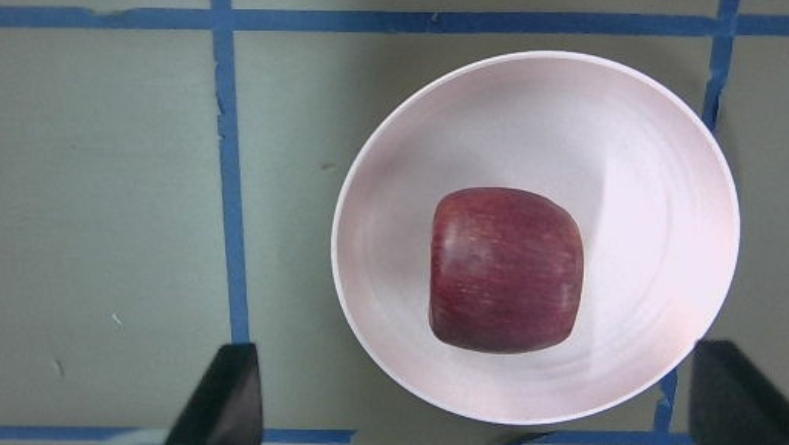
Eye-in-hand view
Where does the bowl @ x=578, y=129 sit relative to the end effector, in its frame, along all three axes? Answer in a sentence.
Getting the fingertips onto the bowl @ x=578, y=129 requires moving 60 mm right, 25 mm up and 199 mm forward.
Determine the left-right offset of the dark red apple @ x=506, y=257 from the fingertips. Answer in a sentence.
Seen from the wrist camera, the dark red apple @ x=506, y=257 is offset from the fingertips by 20 mm right.
fingertips to the dark red apple @ x=506, y=257, forward component along the approach axis only? Answer in a sentence.
In the pointing direction, the distance still to close between the jaws and the dark red apple @ x=506, y=257 is 136 mm.
